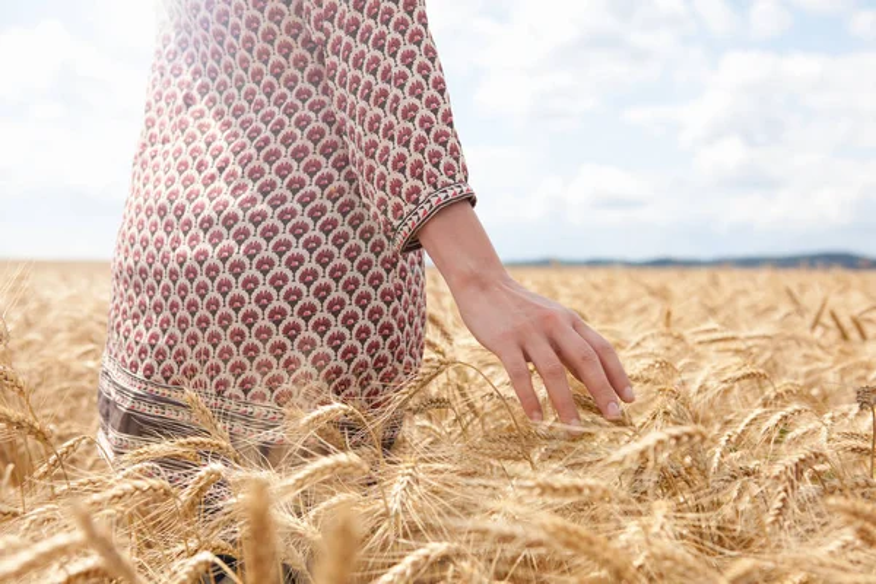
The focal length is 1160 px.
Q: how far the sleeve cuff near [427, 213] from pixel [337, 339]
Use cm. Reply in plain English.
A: Around 19.6 cm.
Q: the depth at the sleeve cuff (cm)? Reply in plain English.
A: The depth is 103.1 cm.
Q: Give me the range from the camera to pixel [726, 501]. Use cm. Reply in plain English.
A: The depth is 101.1 cm.
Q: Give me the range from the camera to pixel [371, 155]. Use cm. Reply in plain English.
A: Estimated at 107.2 cm.
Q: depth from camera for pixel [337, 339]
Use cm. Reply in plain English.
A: Pixel [337, 339] sits about 116.0 cm away.
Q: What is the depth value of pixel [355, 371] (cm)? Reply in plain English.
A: 117.3 cm from the camera.
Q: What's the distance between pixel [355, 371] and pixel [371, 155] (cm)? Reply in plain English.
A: It comes to 23.1 cm.
